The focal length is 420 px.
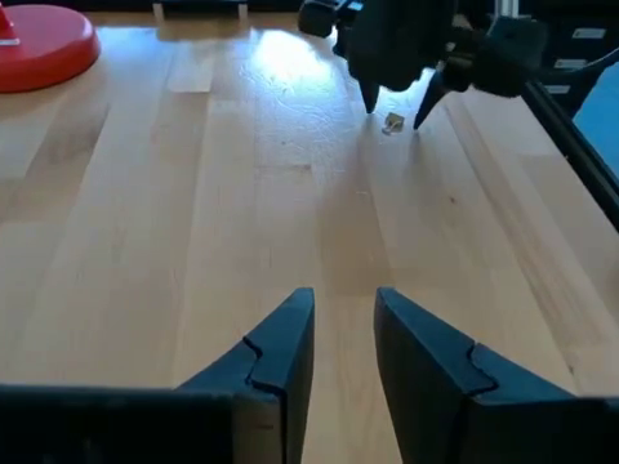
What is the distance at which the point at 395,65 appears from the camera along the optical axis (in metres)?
0.286

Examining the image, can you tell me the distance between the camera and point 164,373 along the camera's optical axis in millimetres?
238

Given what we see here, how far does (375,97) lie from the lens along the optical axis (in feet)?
1.308

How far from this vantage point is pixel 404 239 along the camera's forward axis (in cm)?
31.6

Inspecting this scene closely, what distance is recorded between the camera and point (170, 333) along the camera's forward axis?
254 millimetres

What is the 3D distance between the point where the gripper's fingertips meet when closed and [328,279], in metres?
0.180

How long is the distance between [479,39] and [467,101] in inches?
5.81

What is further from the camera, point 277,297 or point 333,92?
point 333,92

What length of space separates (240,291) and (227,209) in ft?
0.249

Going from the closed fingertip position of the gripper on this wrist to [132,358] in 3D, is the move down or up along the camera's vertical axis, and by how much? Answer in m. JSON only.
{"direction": "down", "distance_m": 0.055}

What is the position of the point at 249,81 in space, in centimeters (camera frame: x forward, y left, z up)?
(44.0, 6.4, 15.9)

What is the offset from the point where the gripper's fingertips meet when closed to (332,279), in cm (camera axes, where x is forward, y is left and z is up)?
(17.9, -0.8, -1.2)

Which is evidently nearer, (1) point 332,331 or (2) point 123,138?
(1) point 332,331

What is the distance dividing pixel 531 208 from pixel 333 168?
16.7cm

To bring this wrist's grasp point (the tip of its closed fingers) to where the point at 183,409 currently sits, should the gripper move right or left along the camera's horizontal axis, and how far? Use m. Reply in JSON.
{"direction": "left", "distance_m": 0.017}

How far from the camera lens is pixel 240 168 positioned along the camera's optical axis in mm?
355

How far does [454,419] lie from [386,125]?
14.58 inches

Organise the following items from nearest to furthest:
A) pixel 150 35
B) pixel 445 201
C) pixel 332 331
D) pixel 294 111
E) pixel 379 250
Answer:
pixel 332 331, pixel 379 250, pixel 445 201, pixel 294 111, pixel 150 35

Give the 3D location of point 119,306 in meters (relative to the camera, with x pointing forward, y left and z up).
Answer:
(0.264, 0.122, -0.048)

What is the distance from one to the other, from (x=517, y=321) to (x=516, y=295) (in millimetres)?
20

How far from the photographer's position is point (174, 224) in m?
0.310

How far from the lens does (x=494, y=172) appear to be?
372 millimetres

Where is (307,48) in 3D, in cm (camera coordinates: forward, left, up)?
(49.4, 0.3, 21.7)

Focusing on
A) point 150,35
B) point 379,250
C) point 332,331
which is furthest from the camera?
point 150,35

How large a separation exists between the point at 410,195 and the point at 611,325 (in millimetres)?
164

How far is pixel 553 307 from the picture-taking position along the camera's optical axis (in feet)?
0.939

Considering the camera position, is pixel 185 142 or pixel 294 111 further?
pixel 294 111
